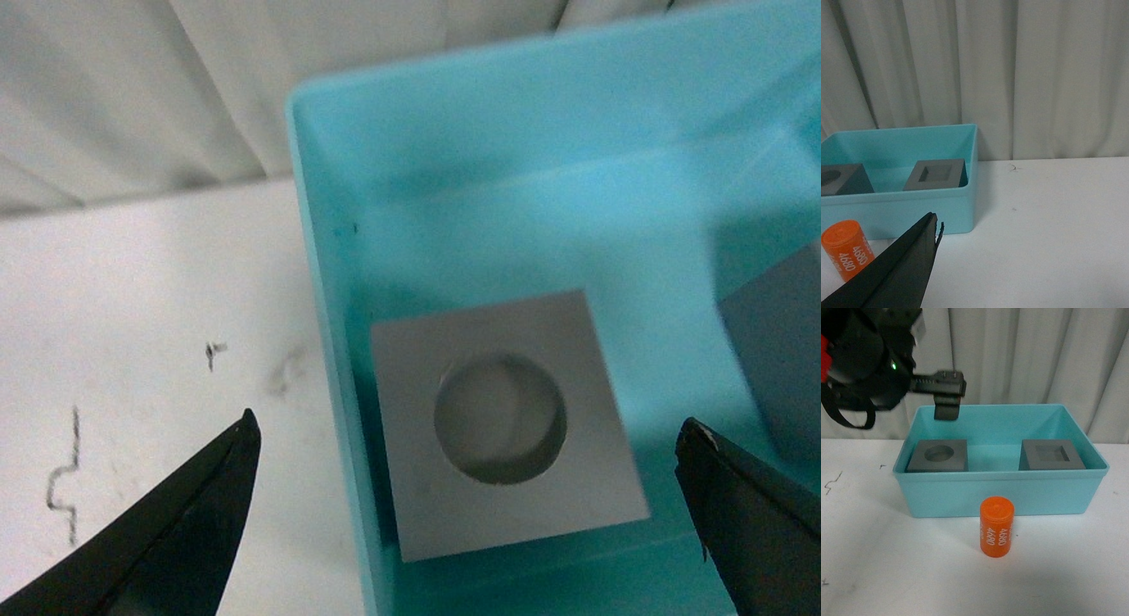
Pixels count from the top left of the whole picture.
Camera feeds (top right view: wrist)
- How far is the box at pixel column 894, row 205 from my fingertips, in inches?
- about 13.2 inches
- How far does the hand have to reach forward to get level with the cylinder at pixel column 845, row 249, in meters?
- about 0.141 meters
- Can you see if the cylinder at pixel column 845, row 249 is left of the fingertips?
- yes
